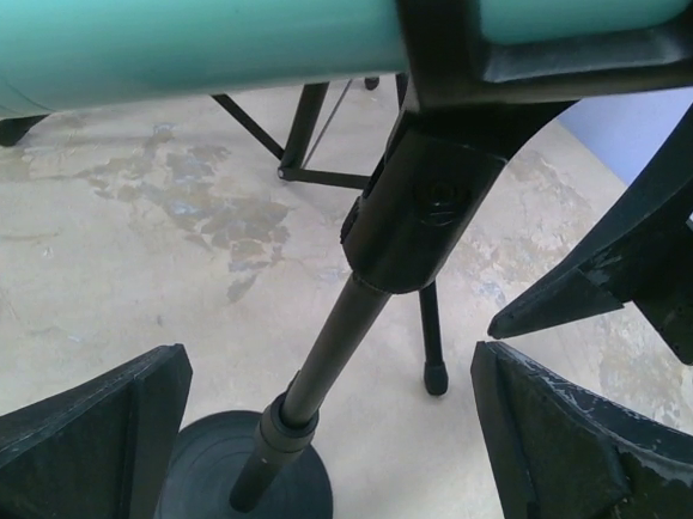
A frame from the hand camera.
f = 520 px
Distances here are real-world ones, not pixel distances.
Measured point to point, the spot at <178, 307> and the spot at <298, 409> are 0.22 meters apart.
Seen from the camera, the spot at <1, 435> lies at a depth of 0.08 meters.
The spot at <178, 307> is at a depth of 0.37 meters.
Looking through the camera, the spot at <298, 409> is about 0.18 meters away.
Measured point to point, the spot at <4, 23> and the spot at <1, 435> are 0.06 meters apart.
